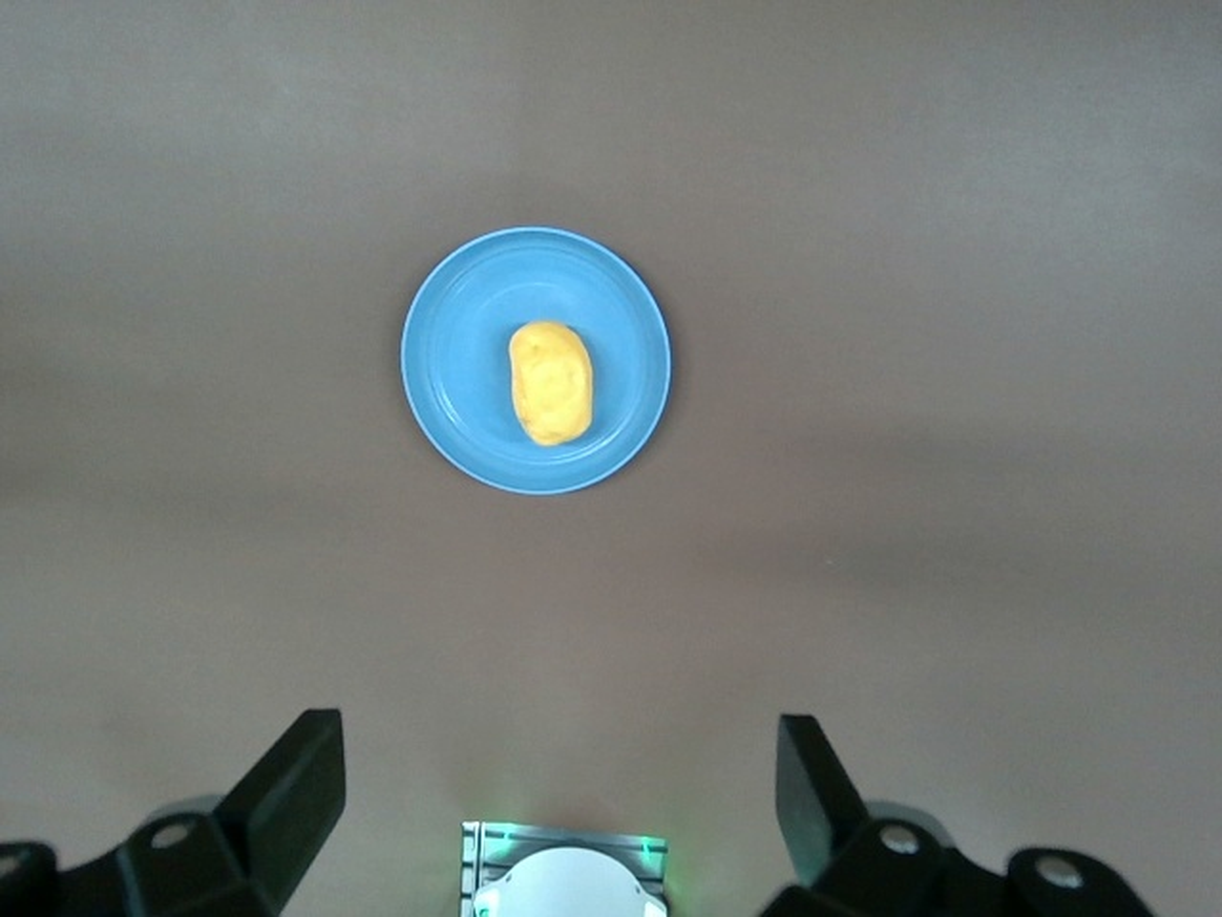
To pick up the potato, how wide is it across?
Around 6 centimetres across.

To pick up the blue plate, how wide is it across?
Around 20 centimetres across.

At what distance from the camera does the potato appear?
52 centimetres or so.

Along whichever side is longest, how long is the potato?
Maybe 9 centimetres.

